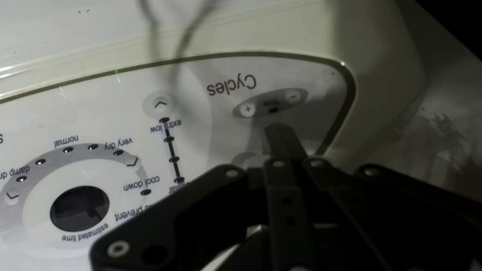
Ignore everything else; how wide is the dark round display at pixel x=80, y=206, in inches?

Approx. 1.3 in

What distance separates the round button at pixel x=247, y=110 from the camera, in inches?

Approx. 8.4 in

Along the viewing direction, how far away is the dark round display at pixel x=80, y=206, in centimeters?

Approx. 19.7 cm

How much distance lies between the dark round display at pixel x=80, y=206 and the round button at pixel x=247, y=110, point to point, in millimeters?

Approx. 115 mm

